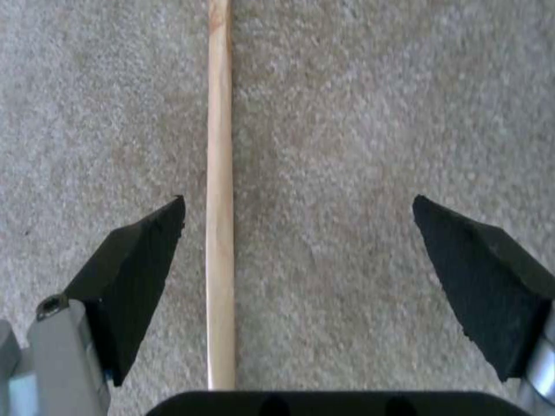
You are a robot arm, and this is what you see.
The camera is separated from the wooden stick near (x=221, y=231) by 6.4 in.
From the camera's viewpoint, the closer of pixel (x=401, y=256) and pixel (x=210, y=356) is pixel (x=401, y=256).
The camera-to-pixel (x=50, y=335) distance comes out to 2.5 in.
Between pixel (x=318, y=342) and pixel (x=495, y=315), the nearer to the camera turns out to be pixel (x=495, y=315).
